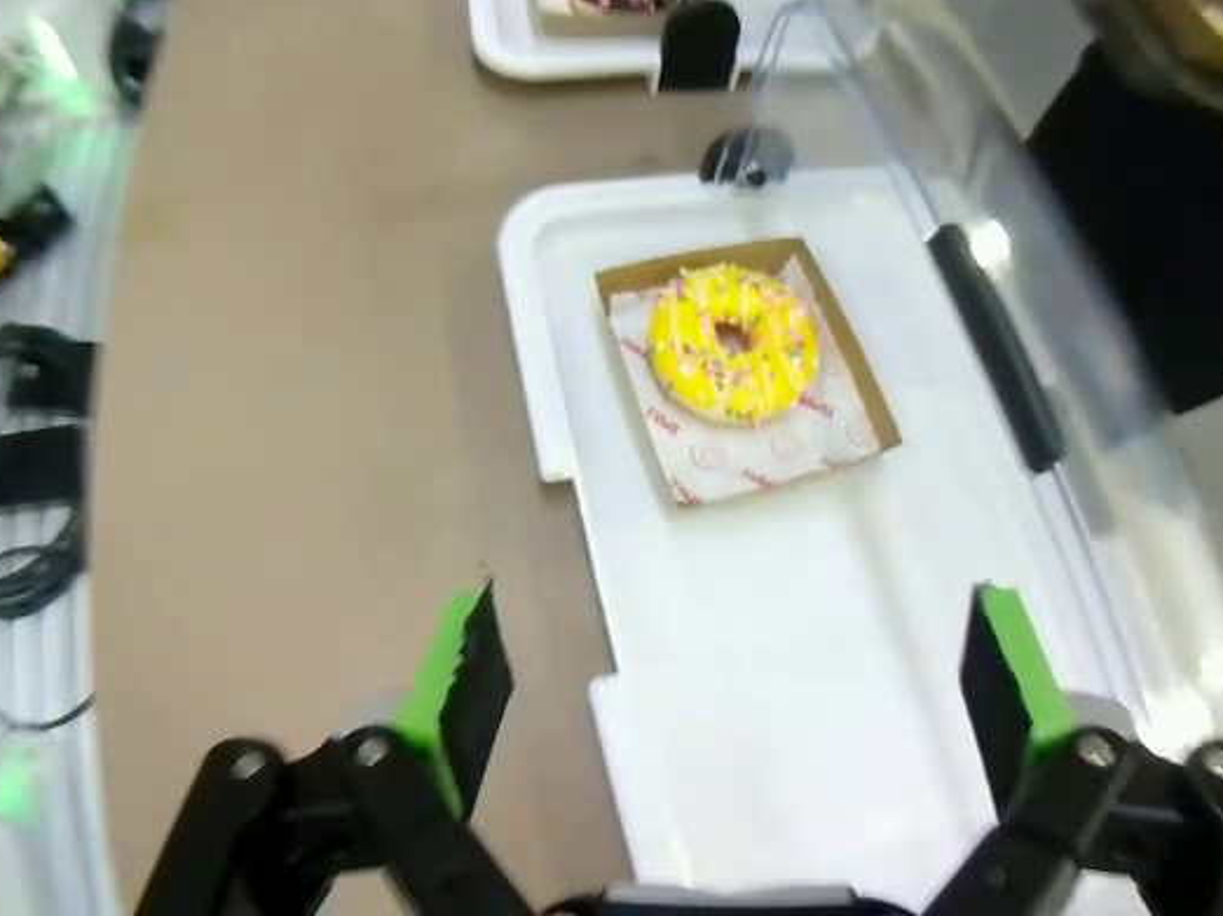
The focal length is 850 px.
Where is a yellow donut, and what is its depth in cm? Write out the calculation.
Pixel: (732, 340)
Edges: (650, 344), (816, 344)
Size in pixels = 816 - 650 = 166 px
Physical size ≈ 9.1 cm
Distance = focal length * physical size / size in pixels = 850 * 9.1 / 166 = 46.6 cm
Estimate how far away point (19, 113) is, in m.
0.618
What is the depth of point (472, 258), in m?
0.485
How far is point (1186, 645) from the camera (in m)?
0.427
